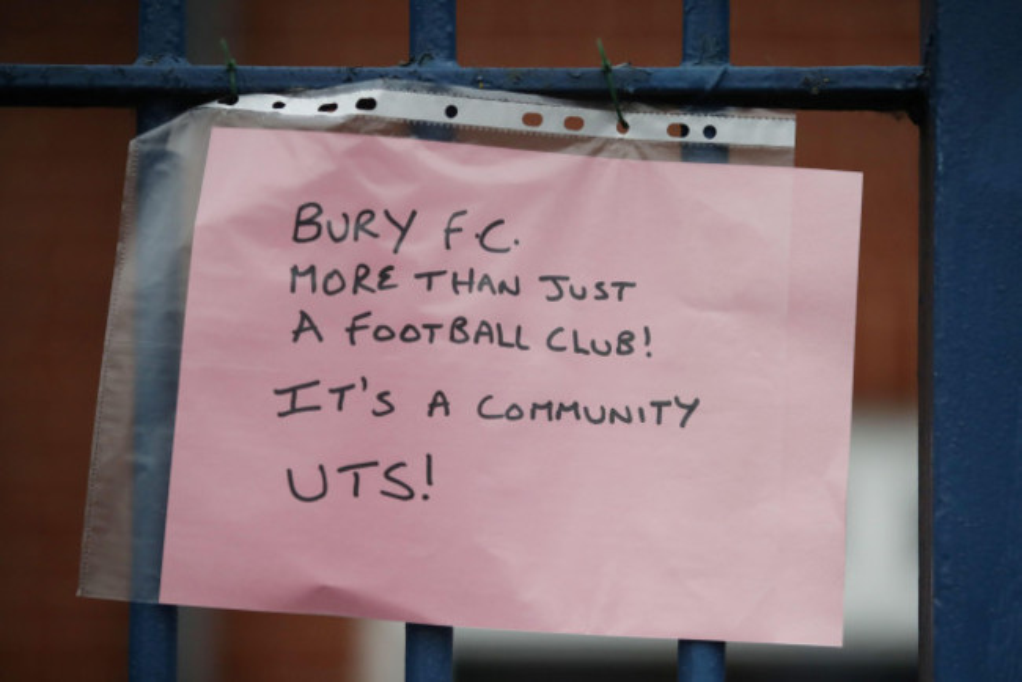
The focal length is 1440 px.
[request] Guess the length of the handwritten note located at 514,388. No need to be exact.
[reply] 29 centimeters
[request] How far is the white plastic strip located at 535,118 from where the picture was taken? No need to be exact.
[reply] 65 centimeters
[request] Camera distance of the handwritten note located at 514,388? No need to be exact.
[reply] 64 centimeters
